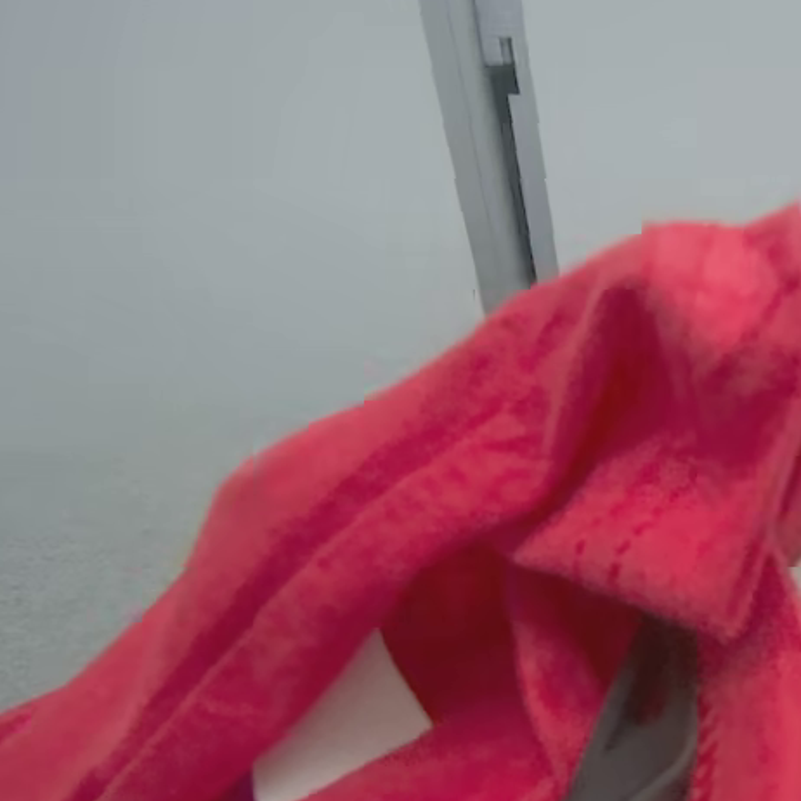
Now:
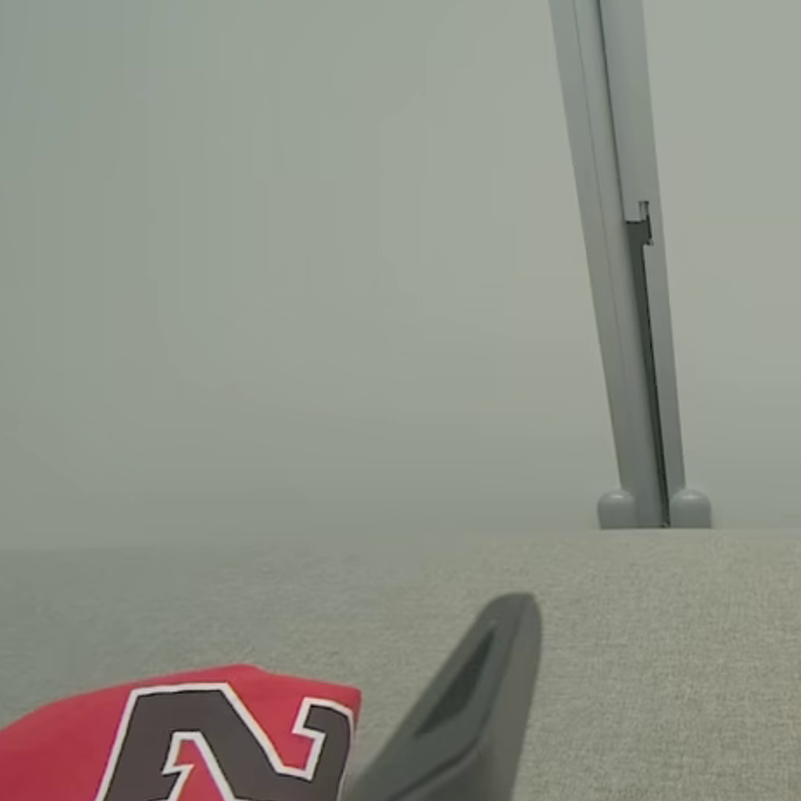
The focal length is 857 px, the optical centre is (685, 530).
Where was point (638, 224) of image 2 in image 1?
[502, 69]
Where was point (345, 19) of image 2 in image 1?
out of view
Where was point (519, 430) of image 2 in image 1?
[377, 329]
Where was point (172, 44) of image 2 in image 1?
out of view
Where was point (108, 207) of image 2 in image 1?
out of view
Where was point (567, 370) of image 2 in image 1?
[428, 254]
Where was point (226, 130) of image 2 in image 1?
out of view
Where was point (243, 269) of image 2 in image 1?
[28, 131]
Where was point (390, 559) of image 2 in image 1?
[144, 468]
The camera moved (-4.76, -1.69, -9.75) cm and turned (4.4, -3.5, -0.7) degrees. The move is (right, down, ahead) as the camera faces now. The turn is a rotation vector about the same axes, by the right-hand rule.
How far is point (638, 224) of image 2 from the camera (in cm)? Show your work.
Same point in image 1: (502, 69)
Lens distortion: small
With the camera's turn undone = (502, 69) rotated by (-4.4, 3.5, 0.7) degrees = (567, 153)
Shift in x = 567 − 638 = -71 px
Pixels from centre = 567 − 685 = -118 px
Depth = (focal length × move right − pixels from centre × move ahead) / shift = (857 × (-4.76) − (-118) × (-9.75)) / (-71) = (-4079.32 − 1150.5) / (-71) = -5229.82 / (-71) = 73.7 cm
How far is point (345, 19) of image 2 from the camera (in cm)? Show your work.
Same point in image 1: out of view, so can't triangulate
Depth ≈ 67.9 cm
